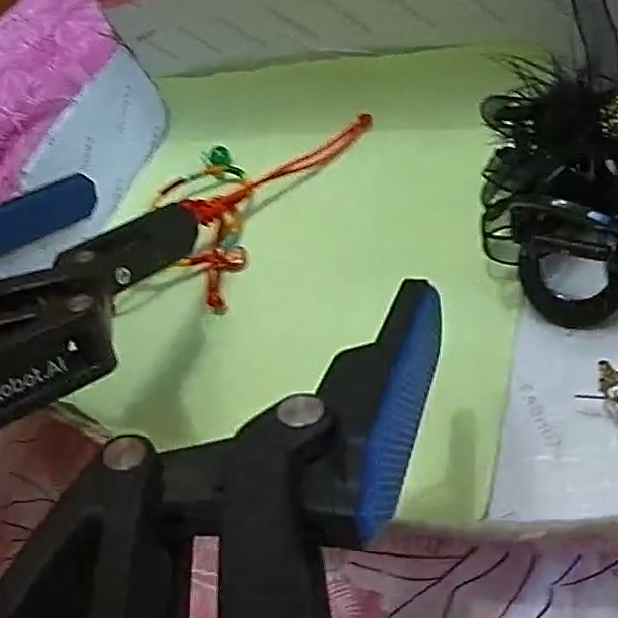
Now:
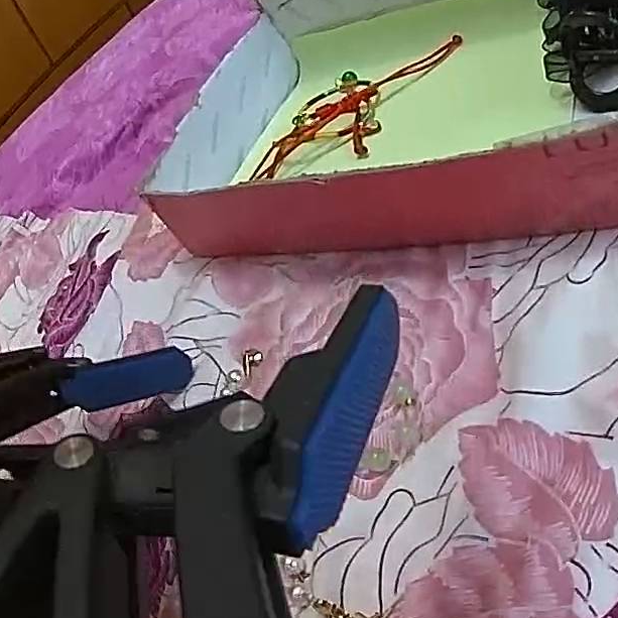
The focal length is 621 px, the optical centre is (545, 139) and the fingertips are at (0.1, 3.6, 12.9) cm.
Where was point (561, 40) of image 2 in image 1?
[510, 202]
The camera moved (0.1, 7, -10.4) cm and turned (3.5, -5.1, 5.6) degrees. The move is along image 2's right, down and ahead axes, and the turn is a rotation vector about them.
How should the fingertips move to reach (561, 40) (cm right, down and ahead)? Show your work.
In image 1: (510, 202)
Lens distortion: small
With the camera's turn undone = (510, 202) rotated by (-3.5, 5.1, -5.6) degrees = (573, 241)
Shift in y = 241 - 40 = 201 px
Pixels from centre = 241 - 139 = 102 px
Depth = (focal length × move down - pixels from centre × move ahead) / shift = (621 × 7 - 102 × (-10.4)) / 201 = (4347 - (-1060.8)) / 201 = 5407.8 / 201 = 26.9 cm
Right of the camera = (x - centre x) × depth / focal length = (561 - 545) × 26.9 / 621 = 0.7 cm
Down from the camera = (y - centre y) × depth / focal length = (40 - 139) × 26.9 / 621 = -4.3 cm
From the fingertips = (right, down, depth) - fingertips = (0.7, -4.3, 26.9) - (0.1, 3.6, 12.9) = (0.6, -7.9, 14.0) cm
Between the fingers? no
